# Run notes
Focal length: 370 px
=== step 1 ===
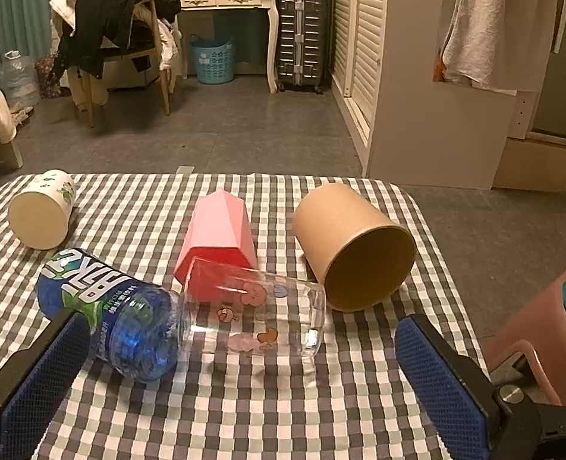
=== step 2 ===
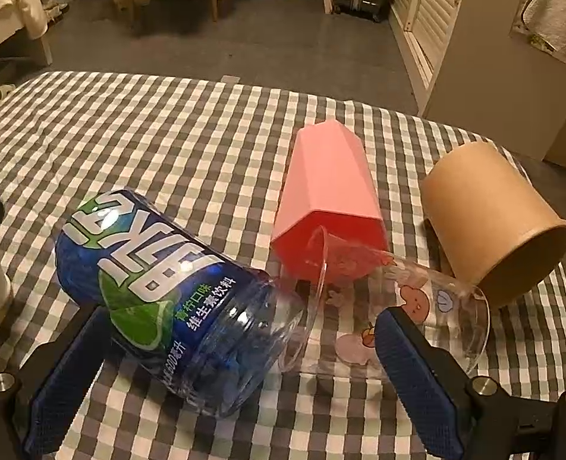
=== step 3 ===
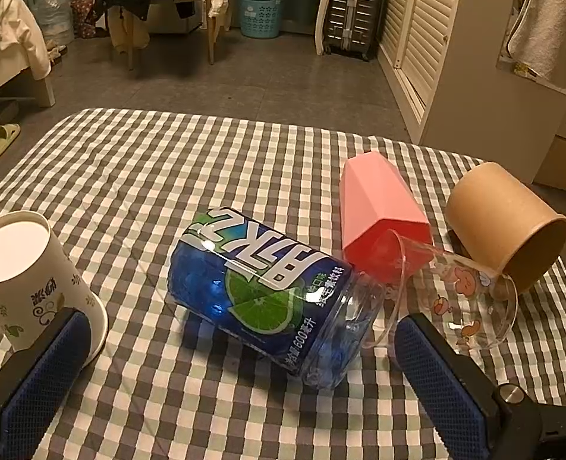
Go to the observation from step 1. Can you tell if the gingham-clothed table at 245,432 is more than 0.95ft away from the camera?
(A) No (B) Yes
(A)
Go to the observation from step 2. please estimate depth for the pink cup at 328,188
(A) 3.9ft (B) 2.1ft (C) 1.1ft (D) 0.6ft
(D)
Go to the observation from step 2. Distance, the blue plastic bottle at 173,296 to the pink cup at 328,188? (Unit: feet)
0.3ft
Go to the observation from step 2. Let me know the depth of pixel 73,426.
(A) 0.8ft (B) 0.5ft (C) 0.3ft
(B)
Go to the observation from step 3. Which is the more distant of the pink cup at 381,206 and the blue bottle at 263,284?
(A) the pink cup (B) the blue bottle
(A)
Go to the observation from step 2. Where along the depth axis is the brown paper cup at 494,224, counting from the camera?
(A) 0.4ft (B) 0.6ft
(B)
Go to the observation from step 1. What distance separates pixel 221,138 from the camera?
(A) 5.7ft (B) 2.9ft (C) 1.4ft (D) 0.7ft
(A)
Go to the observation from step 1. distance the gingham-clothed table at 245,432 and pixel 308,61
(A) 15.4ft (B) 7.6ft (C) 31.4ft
(B)
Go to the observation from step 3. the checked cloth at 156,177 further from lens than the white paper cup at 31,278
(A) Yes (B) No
(A)
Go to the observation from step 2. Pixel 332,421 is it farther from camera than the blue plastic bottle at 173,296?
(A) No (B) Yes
(B)
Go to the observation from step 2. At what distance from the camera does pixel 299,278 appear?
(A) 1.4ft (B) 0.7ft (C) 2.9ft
(B)
